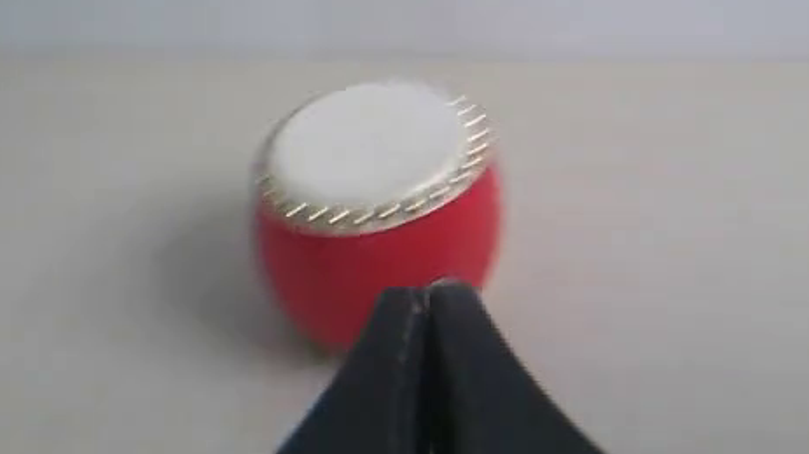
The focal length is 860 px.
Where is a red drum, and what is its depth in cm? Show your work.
Location: (378, 203)
Edge pixels: (257, 258), (492, 150)
Size in pixels = √((492 - 257)² + (258 - 150)²) = 259 px
Actual size ≈ 13.4 cm
Depth = focal length · actual size / size in pixels = 860 · 13.4 / 259 = 44.5 cm
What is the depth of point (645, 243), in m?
0.51
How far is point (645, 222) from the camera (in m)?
0.52
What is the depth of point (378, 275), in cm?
41.4
